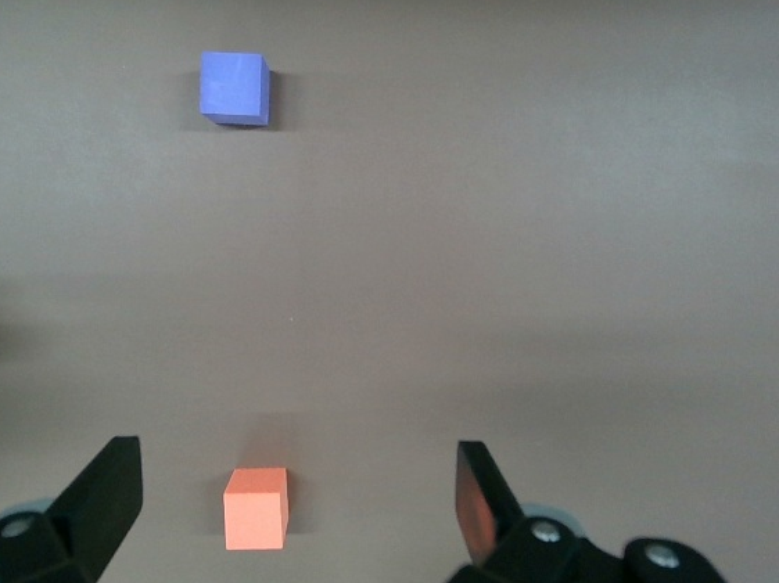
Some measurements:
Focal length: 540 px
What left/right and up/down correction puts the blue block at (x=234, y=79) dead ahead of the jaws? Report lengths in millimetres. No need to be exact. Say it as you would aloud.
left eighty-eight millimetres, then up one hundred ninety millimetres

How far ahead along the tool axis is the blue block at (x=234, y=79) from the TCP? Report lengths in millimetres. No need to be exact. Say it as you would aloud.
three hundred eighty-nine millimetres

